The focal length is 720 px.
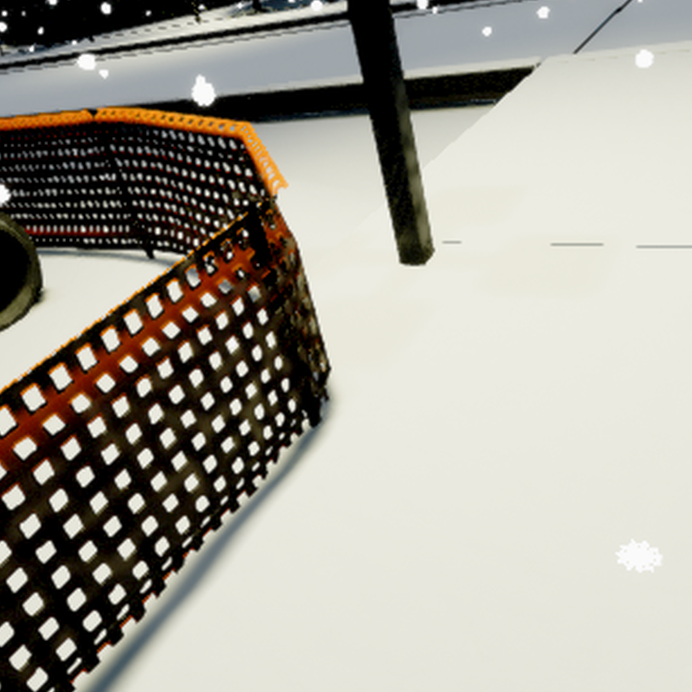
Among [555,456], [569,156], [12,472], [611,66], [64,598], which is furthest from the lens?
[611,66]

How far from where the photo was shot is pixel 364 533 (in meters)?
2.78

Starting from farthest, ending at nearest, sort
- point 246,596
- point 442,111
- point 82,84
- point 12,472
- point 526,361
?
1. point 82,84
2. point 442,111
3. point 526,361
4. point 246,596
5. point 12,472

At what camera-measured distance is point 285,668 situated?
2.35 m

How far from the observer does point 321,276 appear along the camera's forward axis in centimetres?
486

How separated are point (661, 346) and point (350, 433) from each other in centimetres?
154

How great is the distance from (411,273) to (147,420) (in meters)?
2.45

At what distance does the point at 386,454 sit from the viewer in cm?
315

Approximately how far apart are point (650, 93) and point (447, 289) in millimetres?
4020

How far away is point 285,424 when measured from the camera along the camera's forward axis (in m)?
3.20

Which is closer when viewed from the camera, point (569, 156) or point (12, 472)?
point (12, 472)

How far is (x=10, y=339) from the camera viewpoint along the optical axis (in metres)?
5.51

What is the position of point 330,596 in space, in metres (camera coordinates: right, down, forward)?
(-0.05, 0.88, 2.54)

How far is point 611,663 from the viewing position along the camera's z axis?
208 centimetres

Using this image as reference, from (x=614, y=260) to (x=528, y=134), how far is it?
2798 millimetres

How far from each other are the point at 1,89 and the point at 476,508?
22.3m

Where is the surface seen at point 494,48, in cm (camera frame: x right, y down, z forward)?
(245, -483, 1158)

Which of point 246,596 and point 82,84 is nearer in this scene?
point 246,596

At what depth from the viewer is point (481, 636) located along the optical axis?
227cm

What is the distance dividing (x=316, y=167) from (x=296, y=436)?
5669 mm

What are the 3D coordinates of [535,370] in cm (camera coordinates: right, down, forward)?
(92, 12, 340)

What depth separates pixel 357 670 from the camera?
227 cm

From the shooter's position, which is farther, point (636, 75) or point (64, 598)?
point (636, 75)
